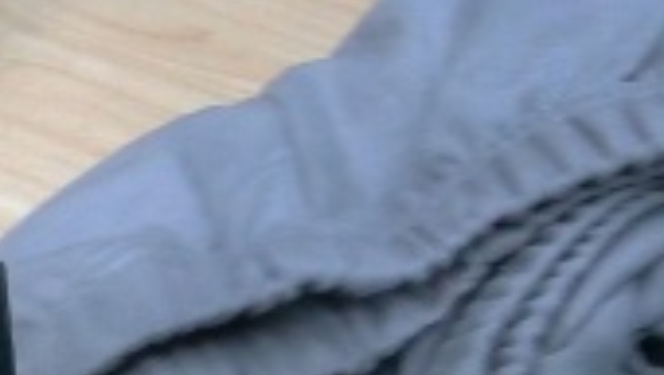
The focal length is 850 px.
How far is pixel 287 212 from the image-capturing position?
16.9cm

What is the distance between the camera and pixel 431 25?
0.211 metres

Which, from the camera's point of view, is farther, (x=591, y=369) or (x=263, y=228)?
(x=263, y=228)

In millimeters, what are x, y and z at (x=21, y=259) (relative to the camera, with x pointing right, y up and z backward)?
(-58, -13, -155)

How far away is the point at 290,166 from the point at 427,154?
3.0cm

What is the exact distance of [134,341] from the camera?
4.96 inches

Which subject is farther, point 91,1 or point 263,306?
point 91,1

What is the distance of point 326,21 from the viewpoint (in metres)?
0.301

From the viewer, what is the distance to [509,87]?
6.86 inches

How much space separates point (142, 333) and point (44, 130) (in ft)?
0.468

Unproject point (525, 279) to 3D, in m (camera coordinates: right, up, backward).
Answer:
(0.030, -0.015, -0.136)

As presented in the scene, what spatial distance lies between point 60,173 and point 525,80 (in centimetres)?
13.3

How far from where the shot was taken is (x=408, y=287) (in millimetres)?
144

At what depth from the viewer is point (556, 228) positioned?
0.472ft

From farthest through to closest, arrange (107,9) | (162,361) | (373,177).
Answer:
(107,9) > (373,177) > (162,361)

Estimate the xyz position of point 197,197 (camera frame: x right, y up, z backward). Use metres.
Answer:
(-0.026, -0.002, -0.165)

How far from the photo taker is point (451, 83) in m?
0.180

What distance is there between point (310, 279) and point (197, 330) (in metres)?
0.020

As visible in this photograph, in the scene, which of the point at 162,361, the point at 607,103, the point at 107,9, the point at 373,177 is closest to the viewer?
the point at 162,361

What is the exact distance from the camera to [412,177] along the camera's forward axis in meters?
0.175

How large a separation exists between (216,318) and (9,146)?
0.465 feet

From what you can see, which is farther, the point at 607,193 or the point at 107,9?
the point at 107,9

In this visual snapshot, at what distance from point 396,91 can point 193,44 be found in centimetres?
10.8
